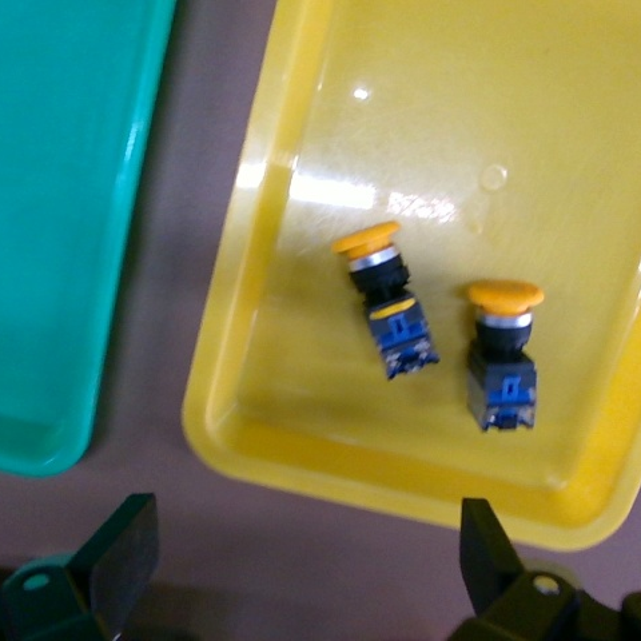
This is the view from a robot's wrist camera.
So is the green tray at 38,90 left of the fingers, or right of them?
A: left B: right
A: left
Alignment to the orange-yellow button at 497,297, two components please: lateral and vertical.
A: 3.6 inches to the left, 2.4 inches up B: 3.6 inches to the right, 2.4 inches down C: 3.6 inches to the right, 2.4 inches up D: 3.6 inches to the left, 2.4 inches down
C: 3.6 inches to the right, 2.4 inches up
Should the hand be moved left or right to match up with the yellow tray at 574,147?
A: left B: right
B: right
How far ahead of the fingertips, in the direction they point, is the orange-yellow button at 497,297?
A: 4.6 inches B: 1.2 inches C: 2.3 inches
A: 4.6 inches
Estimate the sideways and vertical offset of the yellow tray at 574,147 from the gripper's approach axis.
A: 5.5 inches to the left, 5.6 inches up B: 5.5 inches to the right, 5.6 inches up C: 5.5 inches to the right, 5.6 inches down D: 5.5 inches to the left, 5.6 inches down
B: 5.5 inches to the right, 5.6 inches up
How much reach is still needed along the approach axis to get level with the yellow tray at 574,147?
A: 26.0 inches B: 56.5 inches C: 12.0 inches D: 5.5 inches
D: 5.5 inches
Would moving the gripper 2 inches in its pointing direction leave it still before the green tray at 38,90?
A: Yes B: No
A: Yes
